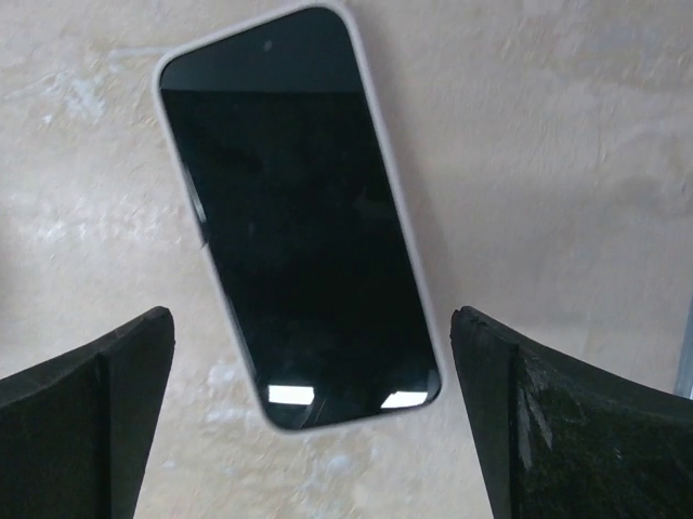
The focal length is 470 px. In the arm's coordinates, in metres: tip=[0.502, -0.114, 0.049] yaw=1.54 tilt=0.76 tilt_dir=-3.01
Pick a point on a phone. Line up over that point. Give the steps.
Phone: at (299, 211)
Spot straight below the gripper: (324, 297)
Offset right in the picture ≈ -0.009 m
Offset up in the picture ≈ 0.032 m
Picture right, in the arm's axes = (cos(yaw), sin(yaw)) = (cos(1.54), sin(1.54)) = (0.031, 1.000)
Picture up, in the arm's axes = (-sin(yaw), cos(yaw)) = (-1.000, 0.031)
Move = offset right * picture right + offset up * picture up = -0.009 * (0.031, 1.000) + 0.032 * (-1.000, 0.031) = (-0.032, -0.008) m
Goal = tip + move = (0.502, -0.114) + (-0.032, -0.008) = (0.470, -0.122) m
Distance to move = sqrt((-0.032)^2 + (-0.008)^2) = 0.033 m
Lined up before the move (within 0.02 m)? 0.033 >= 0.02, so no
